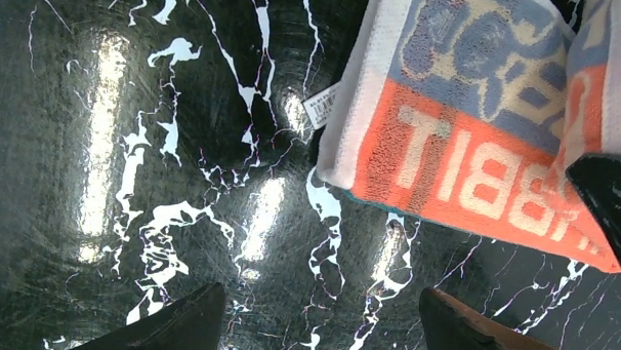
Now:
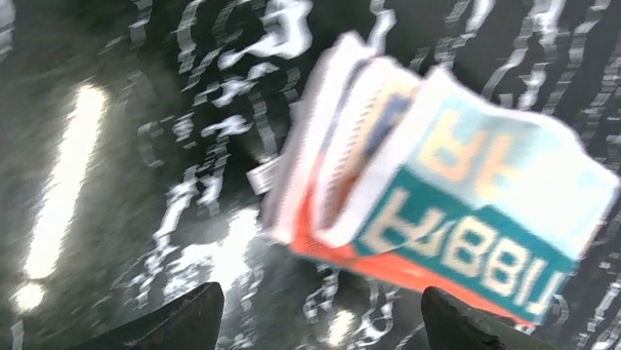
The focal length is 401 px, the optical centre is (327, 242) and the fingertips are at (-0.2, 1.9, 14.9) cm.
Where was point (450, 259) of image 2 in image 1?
[473, 197]
